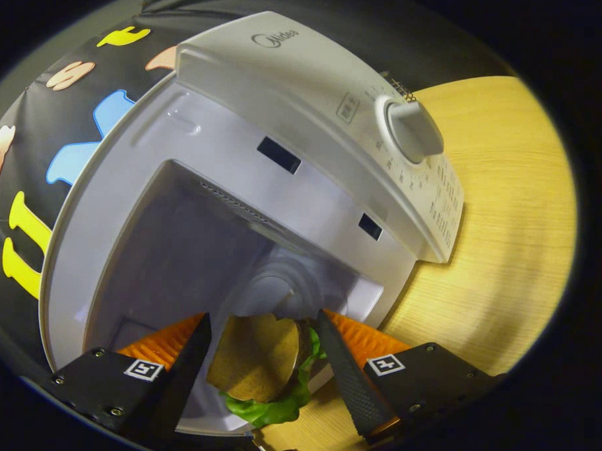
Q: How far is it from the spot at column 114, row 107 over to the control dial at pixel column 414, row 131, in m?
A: 0.681 m
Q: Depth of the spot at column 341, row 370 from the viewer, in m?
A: 0.084 m
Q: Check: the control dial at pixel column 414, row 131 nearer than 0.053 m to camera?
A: No
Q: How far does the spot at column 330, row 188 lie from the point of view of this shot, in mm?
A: 116 mm
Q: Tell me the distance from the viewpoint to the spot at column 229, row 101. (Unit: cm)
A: 8.0 cm
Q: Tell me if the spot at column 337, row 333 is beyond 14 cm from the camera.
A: No
